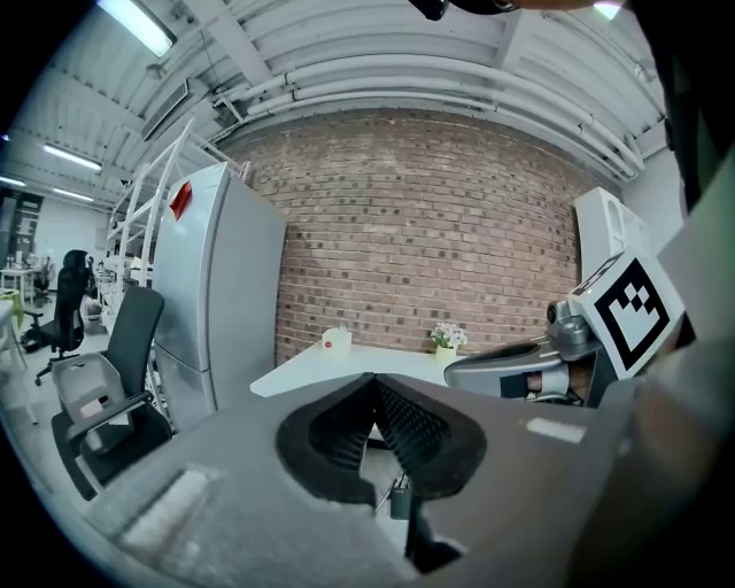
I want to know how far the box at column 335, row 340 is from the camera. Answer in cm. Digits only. 77.5
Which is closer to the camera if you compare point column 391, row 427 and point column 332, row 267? point column 391, row 427
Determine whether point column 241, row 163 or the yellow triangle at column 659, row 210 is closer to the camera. yellow triangle not visible
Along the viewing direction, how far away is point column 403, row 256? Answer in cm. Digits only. 96.0
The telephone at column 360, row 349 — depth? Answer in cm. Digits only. not in frame
